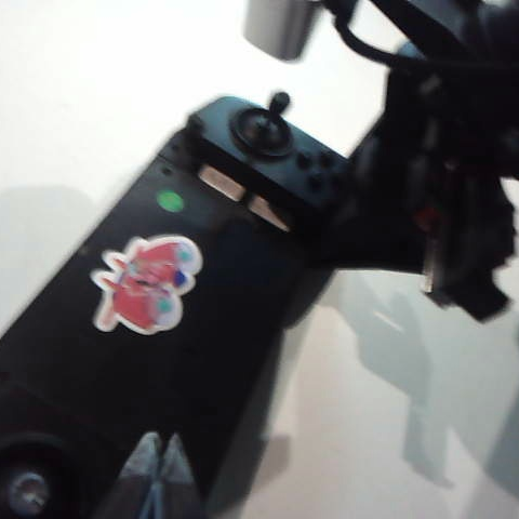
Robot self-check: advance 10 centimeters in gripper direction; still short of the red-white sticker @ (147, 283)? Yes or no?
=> no
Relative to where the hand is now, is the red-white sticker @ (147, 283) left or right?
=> left
